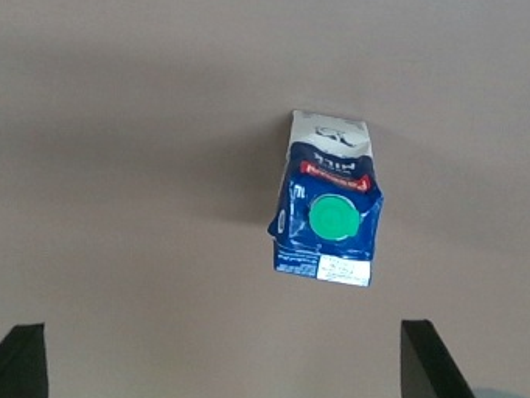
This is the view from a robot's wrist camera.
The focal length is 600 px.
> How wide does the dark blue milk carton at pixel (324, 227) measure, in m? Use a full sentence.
The real-world width of the dark blue milk carton at pixel (324, 227) is close to 0.074 m.
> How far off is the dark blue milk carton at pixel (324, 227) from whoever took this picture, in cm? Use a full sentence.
From where the picture was taken, the dark blue milk carton at pixel (324, 227) is about 42.9 cm away.
